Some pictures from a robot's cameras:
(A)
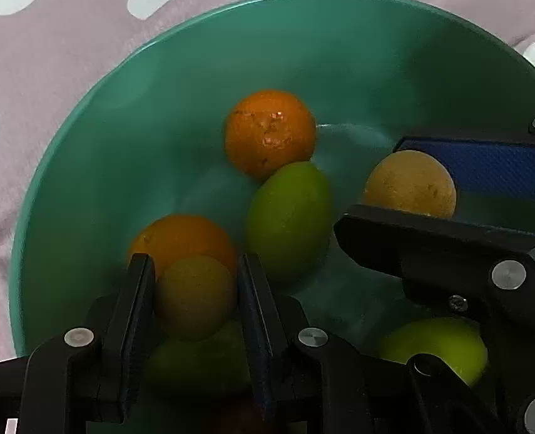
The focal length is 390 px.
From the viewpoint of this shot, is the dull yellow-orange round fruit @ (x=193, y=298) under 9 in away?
Yes
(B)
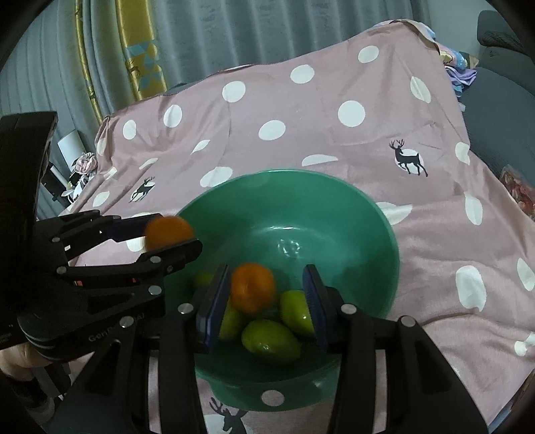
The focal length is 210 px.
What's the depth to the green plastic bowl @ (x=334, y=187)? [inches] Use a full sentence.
The green plastic bowl @ (x=334, y=187) lies at roughly 8 in from the camera.
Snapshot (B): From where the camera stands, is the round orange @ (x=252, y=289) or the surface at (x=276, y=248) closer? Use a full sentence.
Of the round orange @ (x=252, y=289) and the surface at (x=276, y=248), nearest the camera position is the round orange @ (x=252, y=289).
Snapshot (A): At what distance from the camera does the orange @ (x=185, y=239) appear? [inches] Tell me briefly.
The depth of the orange @ (x=185, y=239) is 6 in.
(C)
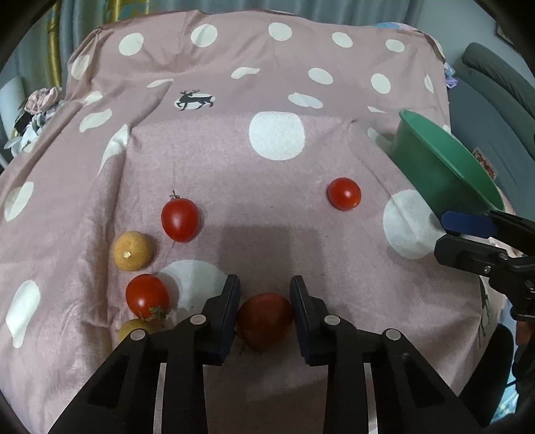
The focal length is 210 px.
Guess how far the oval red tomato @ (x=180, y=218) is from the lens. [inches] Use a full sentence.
The range from the camera to the oval red tomato @ (x=180, y=218) is 5 in.
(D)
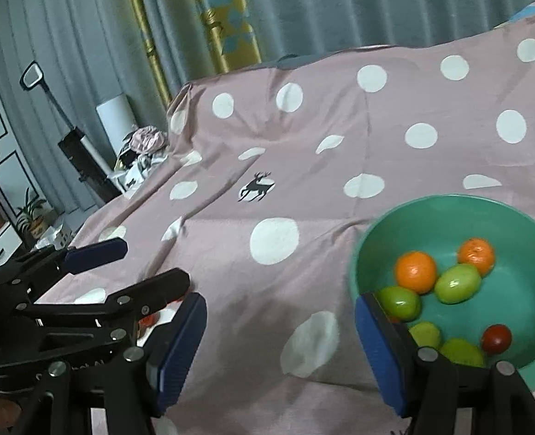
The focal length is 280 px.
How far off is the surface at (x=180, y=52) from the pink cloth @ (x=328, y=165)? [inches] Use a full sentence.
distance from the pink cloth @ (x=328, y=165) to the surface at (x=180, y=52) is roughly 35 in
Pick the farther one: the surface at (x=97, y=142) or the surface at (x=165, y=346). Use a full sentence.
As for the surface at (x=97, y=142) and the surface at (x=165, y=346), the farther away is the surface at (x=97, y=142).
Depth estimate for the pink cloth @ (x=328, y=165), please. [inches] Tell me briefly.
The depth of the pink cloth @ (x=328, y=165) is 21 in.
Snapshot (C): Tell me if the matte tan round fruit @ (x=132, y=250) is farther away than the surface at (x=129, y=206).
No
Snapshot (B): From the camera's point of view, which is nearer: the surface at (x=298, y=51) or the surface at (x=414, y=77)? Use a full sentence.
Comparing the surface at (x=298, y=51) with the surface at (x=414, y=77), the nearer to the camera is the surface at (x=414, y=77).
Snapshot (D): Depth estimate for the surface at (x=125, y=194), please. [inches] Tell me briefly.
The surface at (x=125, y=194) is at a depth of 26 in.
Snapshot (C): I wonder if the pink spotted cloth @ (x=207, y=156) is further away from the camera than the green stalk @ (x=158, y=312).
Yes
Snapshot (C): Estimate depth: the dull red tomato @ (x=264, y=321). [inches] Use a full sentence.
Along the camera's viewing axis, the dull red tomato @ (x=264, y=321) is 4 in out.
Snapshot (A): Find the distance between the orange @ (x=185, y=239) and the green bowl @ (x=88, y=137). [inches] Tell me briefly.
The orange @ (x=185, y=239) and the green bowl @ (x=88, y=137) are 2 in apart.
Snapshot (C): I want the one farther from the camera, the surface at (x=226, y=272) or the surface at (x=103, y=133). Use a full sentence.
Between the surface at (x=226, y=272) and the surface at (x=103, y=133), the more distant from the lens is the surface at (x=103, y=133).
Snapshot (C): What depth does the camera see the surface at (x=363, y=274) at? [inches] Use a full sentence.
The distance from the camera to the surface at (x=363, y=274) is 6 in.
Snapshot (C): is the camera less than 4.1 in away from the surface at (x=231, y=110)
No
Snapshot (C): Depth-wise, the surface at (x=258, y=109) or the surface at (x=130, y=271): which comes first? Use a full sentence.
Of the surface at (x=258, y=109) and the surface at (x=130, y=271), nearest the camera position is the surface at (x=130, y=271).
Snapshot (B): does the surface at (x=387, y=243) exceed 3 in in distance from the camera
Yes
